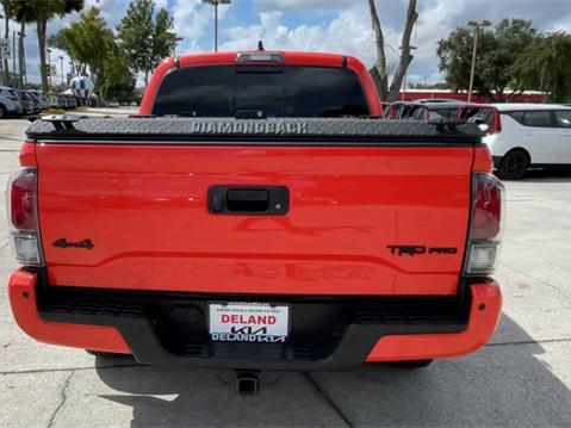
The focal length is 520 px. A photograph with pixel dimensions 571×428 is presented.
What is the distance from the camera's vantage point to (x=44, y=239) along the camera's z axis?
7.32 ft

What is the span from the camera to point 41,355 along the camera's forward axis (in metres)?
3.39

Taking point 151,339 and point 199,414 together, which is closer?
point 151,339

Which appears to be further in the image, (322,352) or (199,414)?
(199,414)

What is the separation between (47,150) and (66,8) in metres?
43.1

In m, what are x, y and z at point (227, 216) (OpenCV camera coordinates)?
(-0.25, 0.01, 2.17)

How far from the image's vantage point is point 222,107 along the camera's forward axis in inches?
149

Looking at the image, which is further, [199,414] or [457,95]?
[457,95]

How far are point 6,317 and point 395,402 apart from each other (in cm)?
298

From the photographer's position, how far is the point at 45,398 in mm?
2902

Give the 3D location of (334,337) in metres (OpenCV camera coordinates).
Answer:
(0.21, 0.55, 2.29)

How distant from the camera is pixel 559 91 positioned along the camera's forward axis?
144 ft

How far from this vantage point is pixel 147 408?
2847 millimetres

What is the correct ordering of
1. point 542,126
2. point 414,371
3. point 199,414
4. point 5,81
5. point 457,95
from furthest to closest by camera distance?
point 457,95
point 5,81
point 542,126
point 414,371
point 199,414

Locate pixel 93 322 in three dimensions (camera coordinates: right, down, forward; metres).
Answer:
(-0.84, 0.47, 2.23)

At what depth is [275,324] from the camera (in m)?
2.31

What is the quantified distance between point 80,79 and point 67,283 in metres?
31.5

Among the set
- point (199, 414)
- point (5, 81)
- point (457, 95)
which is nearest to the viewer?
point (199, 414)

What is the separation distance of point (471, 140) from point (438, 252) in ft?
1.61

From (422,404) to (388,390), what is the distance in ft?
0.73

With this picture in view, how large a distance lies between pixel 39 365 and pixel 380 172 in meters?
2.55

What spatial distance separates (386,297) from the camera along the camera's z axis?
2318 mm

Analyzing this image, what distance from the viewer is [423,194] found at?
217 cm
